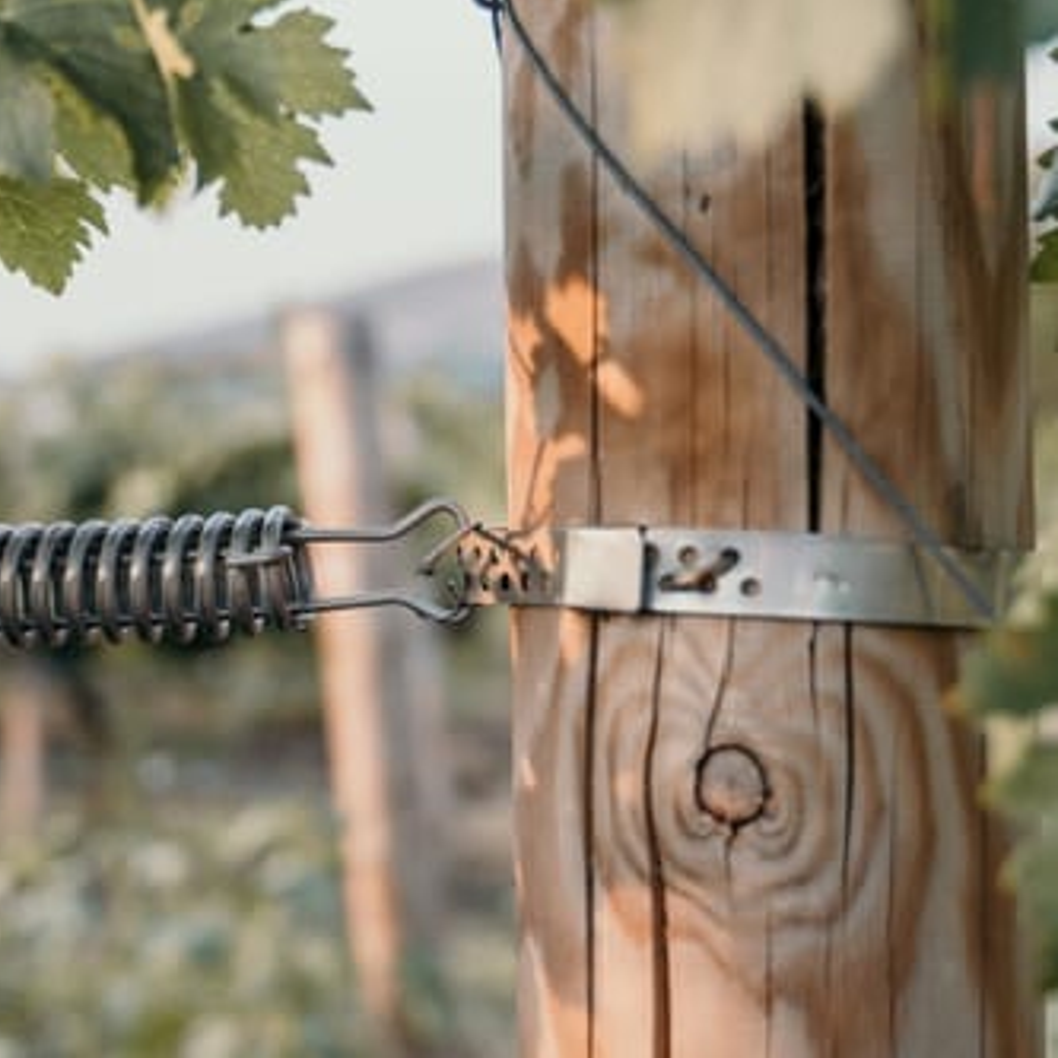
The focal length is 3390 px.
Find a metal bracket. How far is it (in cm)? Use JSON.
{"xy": [738, 576], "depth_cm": 69.4}
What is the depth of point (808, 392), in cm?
68.6
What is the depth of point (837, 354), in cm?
69.4
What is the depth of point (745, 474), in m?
0.695
